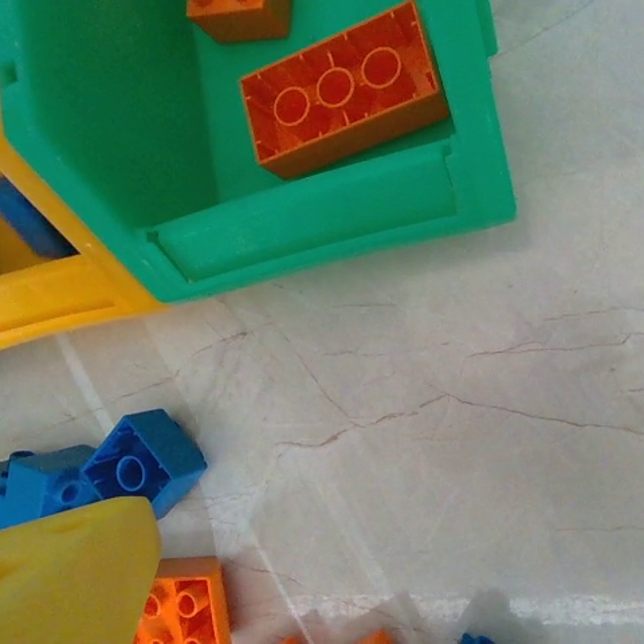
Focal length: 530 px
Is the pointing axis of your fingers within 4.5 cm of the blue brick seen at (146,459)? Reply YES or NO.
NO
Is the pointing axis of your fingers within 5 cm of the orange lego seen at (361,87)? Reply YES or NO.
NO
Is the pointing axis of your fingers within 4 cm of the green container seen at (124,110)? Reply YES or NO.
NO
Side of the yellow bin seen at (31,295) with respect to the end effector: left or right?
Left
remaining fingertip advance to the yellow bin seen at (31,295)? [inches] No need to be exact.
4 in
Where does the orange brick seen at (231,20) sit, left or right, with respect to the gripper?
Left
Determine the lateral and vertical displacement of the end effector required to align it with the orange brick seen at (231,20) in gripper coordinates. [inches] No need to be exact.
2 in to the left, 3 in up
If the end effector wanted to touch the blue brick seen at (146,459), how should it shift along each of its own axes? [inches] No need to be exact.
4 in to the left, 2 in down, 3 in forward
